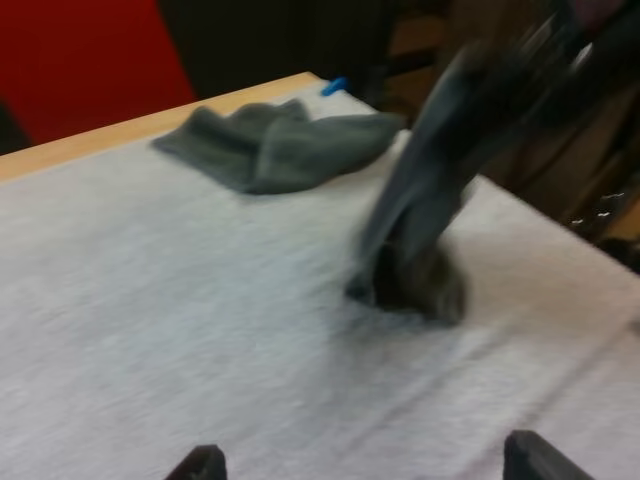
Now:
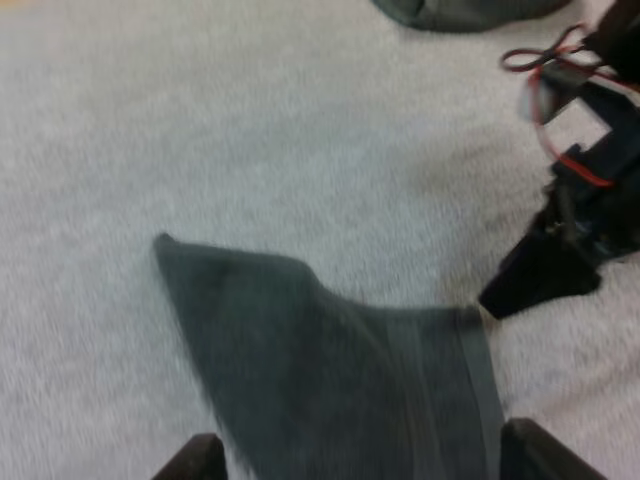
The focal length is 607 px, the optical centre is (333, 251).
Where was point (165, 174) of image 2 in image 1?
[18, 362]
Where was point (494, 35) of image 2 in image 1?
[322, 189]
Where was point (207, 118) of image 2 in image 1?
[59, 302]
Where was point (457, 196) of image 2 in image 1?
[310, 329]
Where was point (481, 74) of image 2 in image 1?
[316, 222]
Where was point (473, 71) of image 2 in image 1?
[308, 221]
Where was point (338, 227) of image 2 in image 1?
[200, 379]
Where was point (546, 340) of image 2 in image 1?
[411, 445]
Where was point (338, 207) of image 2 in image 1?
[198, 360]
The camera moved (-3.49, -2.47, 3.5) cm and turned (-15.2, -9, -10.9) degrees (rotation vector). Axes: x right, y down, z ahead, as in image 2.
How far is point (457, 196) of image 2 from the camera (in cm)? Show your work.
In image 1: (310, 329)
Lens distortion: small
Corrected for the turn = (310, 329) rotated by (15.2, 9, 10.9) degrees = (407, 171)
Disparity in x = 407 − 457 = -50 px
Pixels from centre = 407 − 333 = 74 px
Depth = (focal length × move right − pixels from centre × move ahead) / disparity = (607 × (-3.49) − 74 × 3.5) / (-50) = (-2118.43 − 259) / (-50) = -2377.43 / (-50) = 47.5 cm
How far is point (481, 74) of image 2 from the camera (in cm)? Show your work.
In image 1: (316, 222)
Lens distortion: small
Corrected for the turn = (316, 222) rotated by (15.2, 9, 10.9) degrees = (436, 61)
Disparity in x = 436 − 481 = -45 px
Pixels from centre = 436 − 333 = 103 px
Depth = (focal length × move right − pixels from centre × move ahead) / disparity = (607 × (-3.49) − 103 × 3.5) / (-45) = (-2118.43 − 360.5) / (-45) = -2478.93 / (-45) = 55.1 cm
